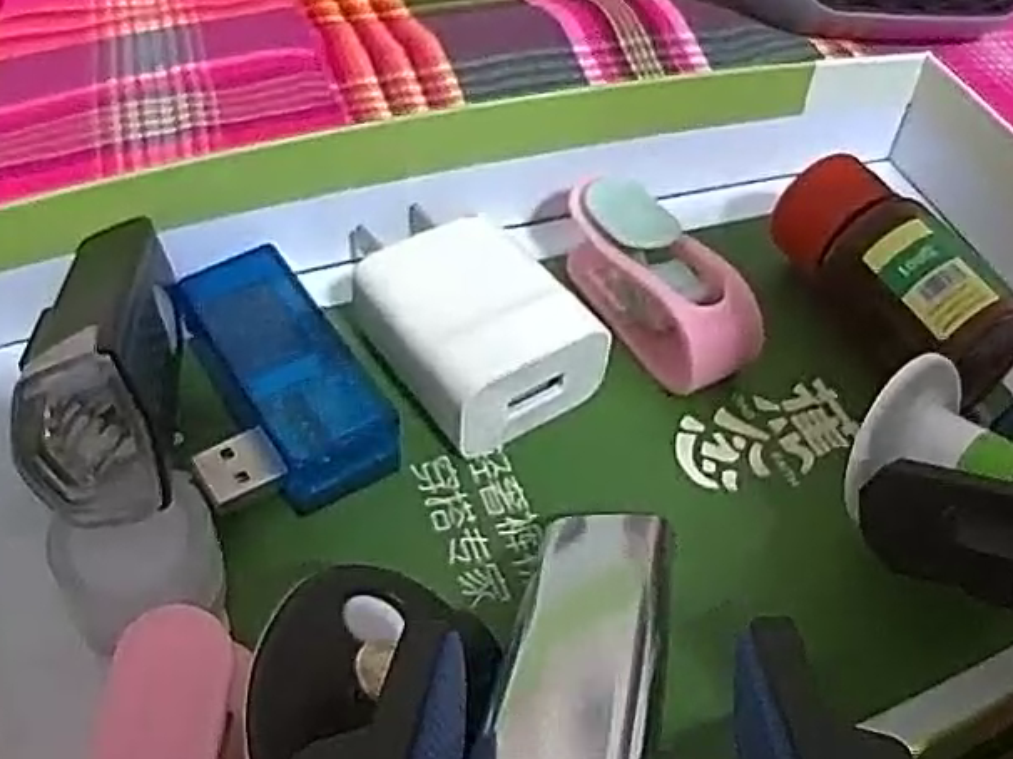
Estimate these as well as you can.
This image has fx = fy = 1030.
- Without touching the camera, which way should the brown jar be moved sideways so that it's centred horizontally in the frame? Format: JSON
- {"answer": "left"}
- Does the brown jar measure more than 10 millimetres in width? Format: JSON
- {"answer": true}
